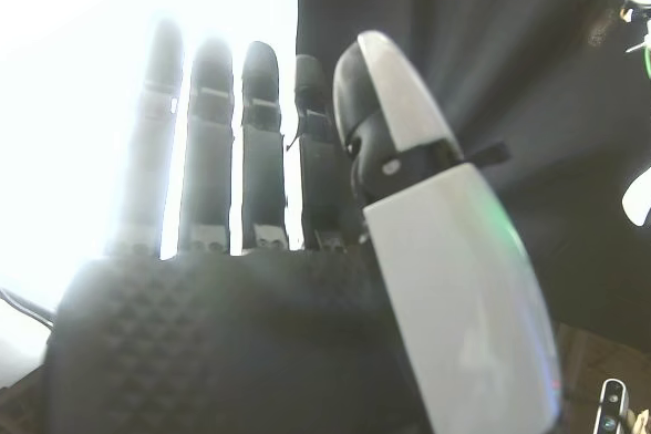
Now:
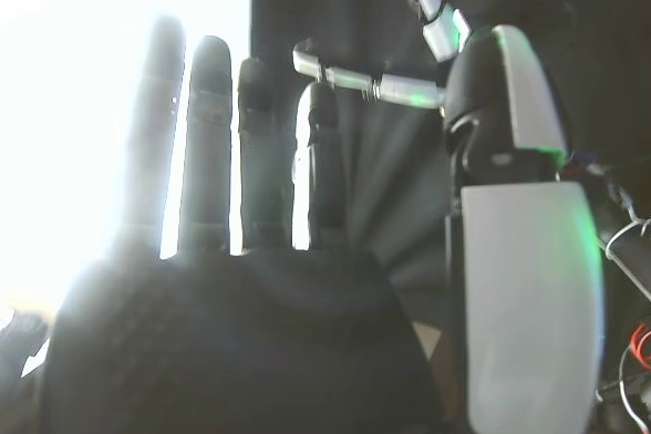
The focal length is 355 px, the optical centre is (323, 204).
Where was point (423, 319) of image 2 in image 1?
hidden
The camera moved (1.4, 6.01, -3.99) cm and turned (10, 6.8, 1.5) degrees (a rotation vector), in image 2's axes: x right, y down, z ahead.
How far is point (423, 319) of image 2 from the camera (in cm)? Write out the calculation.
In image 1: hidden, so can't triangulate
Estimated depth: about 103.3 cm
